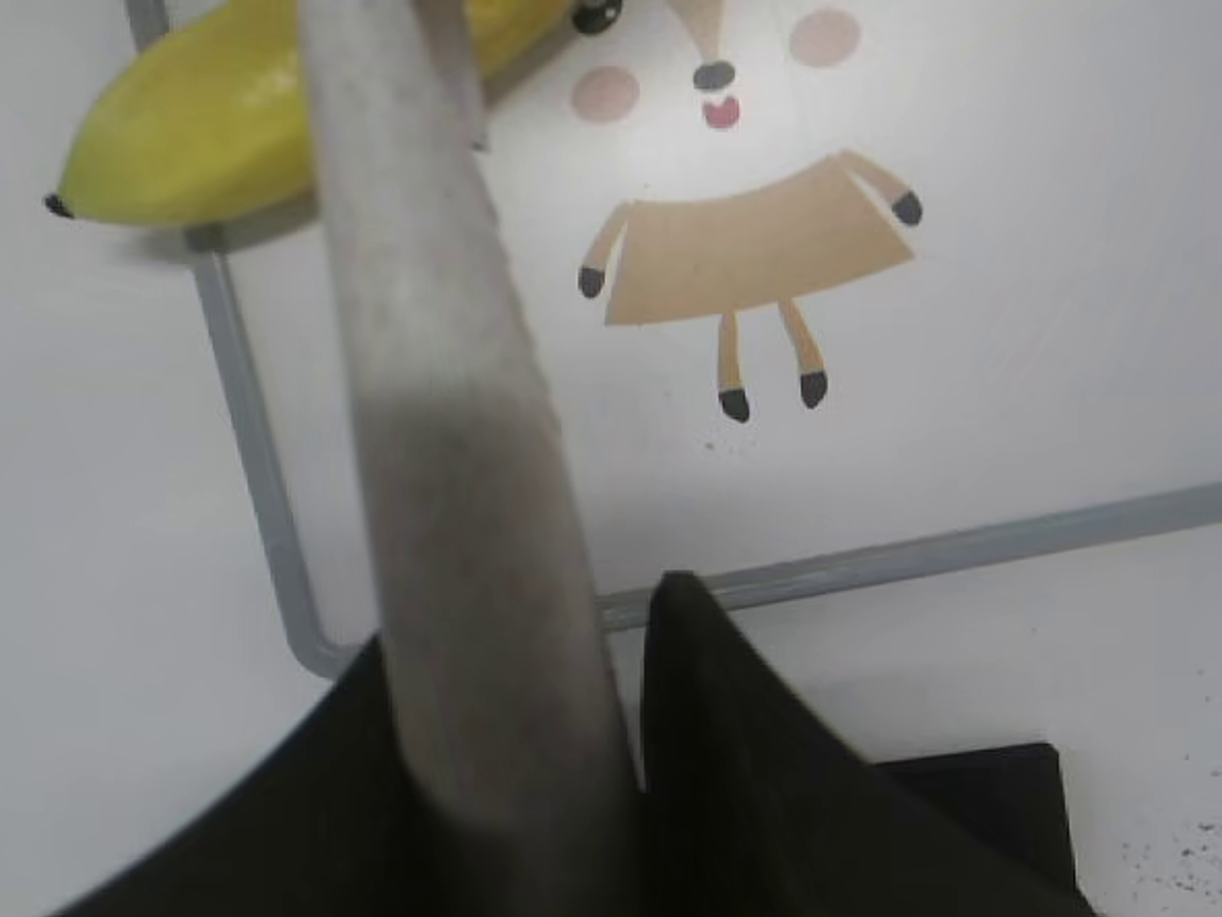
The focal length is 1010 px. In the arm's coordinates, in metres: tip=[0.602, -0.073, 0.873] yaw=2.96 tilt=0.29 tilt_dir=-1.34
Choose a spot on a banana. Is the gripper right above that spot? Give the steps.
Banana: at (197, 135)
Going straight down, the gripper lands at: (555, 670)
Error right in the image ≈ -0.070 m
Error up in the image ≈ 0.072 m
Image right, in the arm's axes = (cos(yaw), sin(yaw)) = (cos(2.96), sin(2.96)) = (-0.984, 0.181)
Image up, in the arm's axes = (-sin(yaw), cos(yaw)) = (-0.181, -0.984)
Move = error right × image right + error up × image up = -0.070 × (-0.984, 0.181) + 0.072 × (-0.181, -0.984) = (0.056, -0.084) m
Target = tip + move = (0.602, -0.073) + (0.056, -0.084) = (0.658, -0.157) m
Length of the move = √(0.056² + (-0.084)²) = 0.101 m
Lined up (within 0.02 m)? 0.101 ≥ 0.02, so no
